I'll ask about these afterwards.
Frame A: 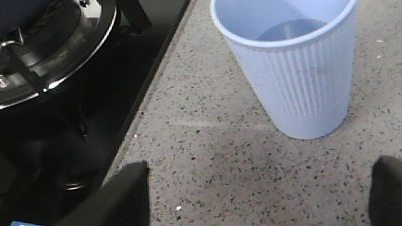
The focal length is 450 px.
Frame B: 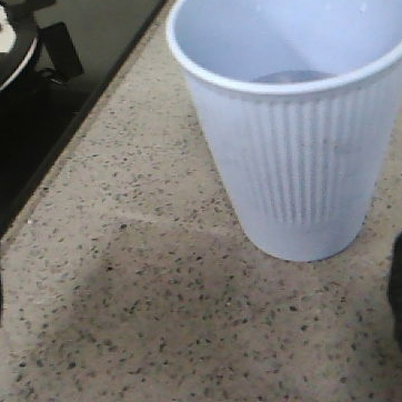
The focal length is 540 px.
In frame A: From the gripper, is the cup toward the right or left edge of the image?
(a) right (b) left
(a)
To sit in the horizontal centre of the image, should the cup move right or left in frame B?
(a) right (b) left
(b)
